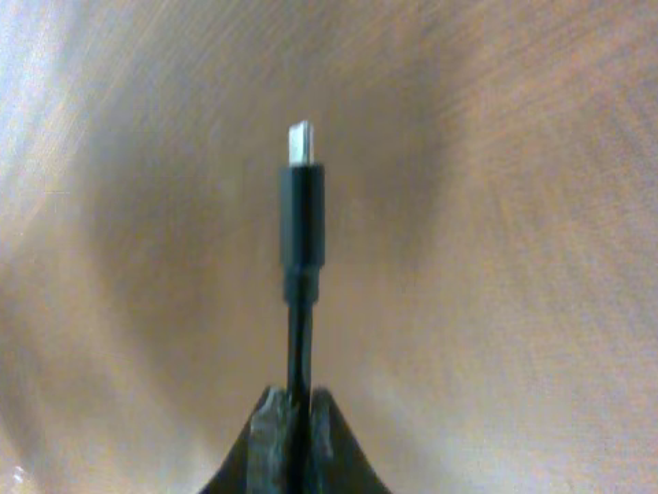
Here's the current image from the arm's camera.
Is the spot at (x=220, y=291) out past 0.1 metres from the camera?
Yes.
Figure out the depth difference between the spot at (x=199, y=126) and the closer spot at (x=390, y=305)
Approx. 0.029 metres.
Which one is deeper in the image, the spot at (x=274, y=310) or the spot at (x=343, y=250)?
The spot at (x=274, y=310).
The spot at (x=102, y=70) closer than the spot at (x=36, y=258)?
Yes.
